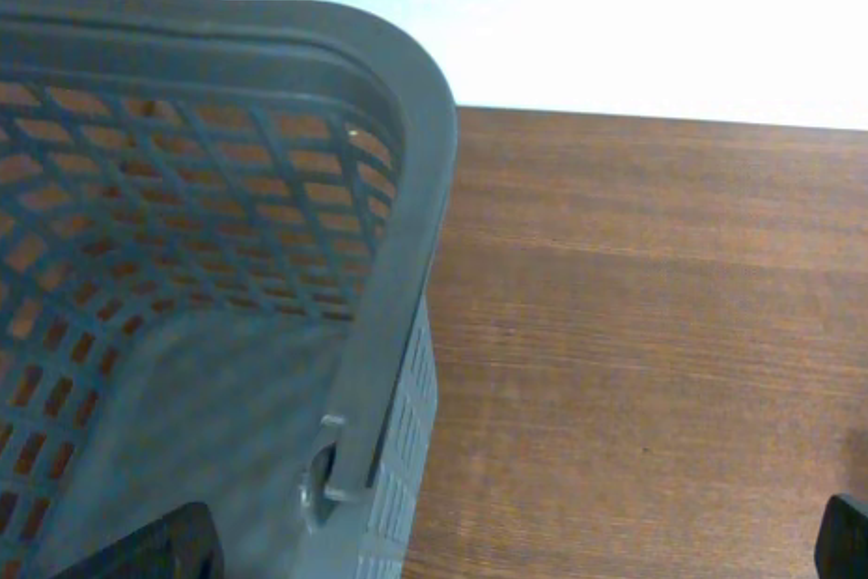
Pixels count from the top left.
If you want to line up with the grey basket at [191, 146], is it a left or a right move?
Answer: left
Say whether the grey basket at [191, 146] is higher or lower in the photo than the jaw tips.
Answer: higher
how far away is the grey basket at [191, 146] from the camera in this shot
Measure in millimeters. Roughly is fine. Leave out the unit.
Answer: 301
